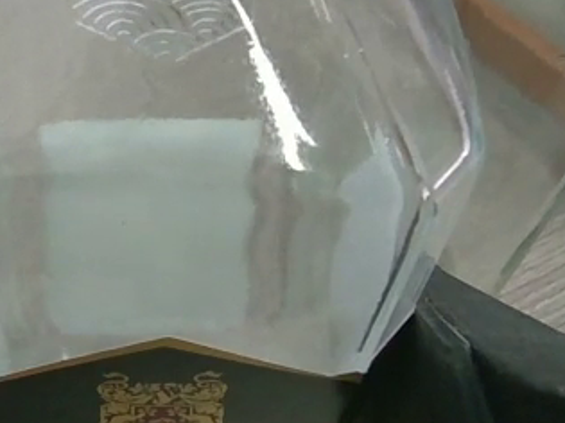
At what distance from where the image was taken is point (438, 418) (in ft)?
0.321

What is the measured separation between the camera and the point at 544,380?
0.076 m

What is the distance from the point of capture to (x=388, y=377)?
0.115 m

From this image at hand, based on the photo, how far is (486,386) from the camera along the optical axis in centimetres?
8.4

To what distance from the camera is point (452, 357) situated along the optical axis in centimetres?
9.2

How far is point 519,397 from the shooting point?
0.077m

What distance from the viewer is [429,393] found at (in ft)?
0.326

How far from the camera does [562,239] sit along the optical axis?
0.330 m
